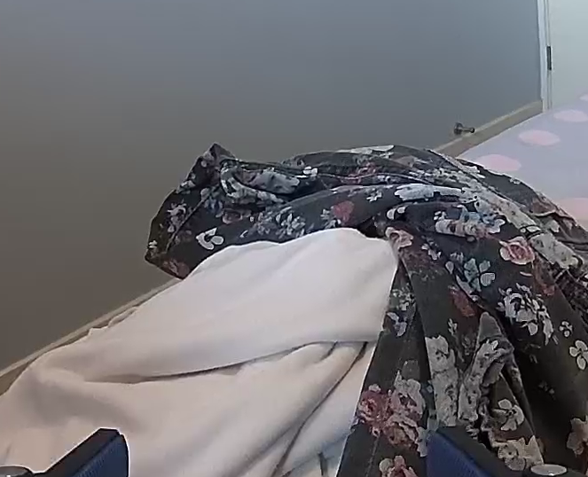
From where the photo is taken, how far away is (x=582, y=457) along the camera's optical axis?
290mm

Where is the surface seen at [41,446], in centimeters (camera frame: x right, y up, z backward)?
(-13.4, -10.9, -32.0)

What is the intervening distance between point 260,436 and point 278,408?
0.02 meters

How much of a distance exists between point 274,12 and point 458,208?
1.39 metres

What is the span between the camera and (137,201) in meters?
1.49

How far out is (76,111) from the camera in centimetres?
132.7

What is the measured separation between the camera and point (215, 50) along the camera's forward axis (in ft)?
4.99

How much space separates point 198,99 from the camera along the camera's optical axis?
5.005ft

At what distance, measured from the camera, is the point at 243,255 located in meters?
0.37

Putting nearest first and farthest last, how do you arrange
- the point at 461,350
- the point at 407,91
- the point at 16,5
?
1. the point at 461,350
2. the point at 16,5
3. the point at 407,91

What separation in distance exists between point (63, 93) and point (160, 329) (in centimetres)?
109.6

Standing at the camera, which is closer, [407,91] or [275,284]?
[275,284]

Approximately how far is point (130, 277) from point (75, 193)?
0.838 ft

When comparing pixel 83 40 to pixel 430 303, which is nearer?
pixel 430 303

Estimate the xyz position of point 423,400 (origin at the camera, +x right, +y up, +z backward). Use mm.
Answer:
(60, -73, -292)

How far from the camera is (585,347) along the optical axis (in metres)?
0.32

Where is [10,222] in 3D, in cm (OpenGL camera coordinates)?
(-58.6, 4.0, -128.2)

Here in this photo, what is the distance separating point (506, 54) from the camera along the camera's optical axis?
238.3cm

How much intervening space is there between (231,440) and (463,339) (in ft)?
0.38

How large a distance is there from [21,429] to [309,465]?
0.17 m

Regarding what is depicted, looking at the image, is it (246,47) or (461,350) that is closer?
(461,350)

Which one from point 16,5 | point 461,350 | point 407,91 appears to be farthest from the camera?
point 407,91

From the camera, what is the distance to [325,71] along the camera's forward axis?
177.3cm
